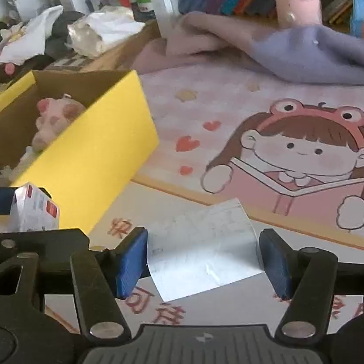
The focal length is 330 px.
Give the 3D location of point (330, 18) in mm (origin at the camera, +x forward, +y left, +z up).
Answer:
(509, -276, 306)

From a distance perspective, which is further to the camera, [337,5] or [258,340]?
[337,5]

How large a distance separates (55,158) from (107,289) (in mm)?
256

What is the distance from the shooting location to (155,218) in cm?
36.2

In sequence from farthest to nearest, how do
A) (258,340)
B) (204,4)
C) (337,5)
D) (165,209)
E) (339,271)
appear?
(204,4)
(337,5)
(165,209)
(339,271)
(258,340)

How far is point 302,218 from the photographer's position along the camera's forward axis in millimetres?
313

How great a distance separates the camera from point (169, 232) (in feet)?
0.452

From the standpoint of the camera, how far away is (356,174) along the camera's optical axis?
0.331m

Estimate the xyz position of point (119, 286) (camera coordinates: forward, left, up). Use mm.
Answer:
(99, 20, -33)

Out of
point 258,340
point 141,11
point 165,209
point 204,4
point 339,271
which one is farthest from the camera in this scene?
point 141,11

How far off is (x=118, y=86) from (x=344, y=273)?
327 mm

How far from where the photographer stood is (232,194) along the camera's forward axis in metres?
0.358

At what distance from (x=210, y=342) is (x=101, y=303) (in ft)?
0.090

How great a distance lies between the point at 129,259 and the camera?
0.110 m

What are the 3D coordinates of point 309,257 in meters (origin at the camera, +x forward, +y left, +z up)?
(0.091, -0.038, -0.023)

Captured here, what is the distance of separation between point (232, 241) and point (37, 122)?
0.411 m

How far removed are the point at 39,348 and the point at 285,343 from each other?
47 mm

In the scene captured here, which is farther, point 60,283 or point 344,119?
point 344,119

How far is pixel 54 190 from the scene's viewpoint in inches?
12.14

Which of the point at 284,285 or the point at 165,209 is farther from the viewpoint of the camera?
the point at 165,209

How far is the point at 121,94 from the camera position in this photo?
0.363 metres

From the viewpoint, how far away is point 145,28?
708mm

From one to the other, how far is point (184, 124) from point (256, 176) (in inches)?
6.05
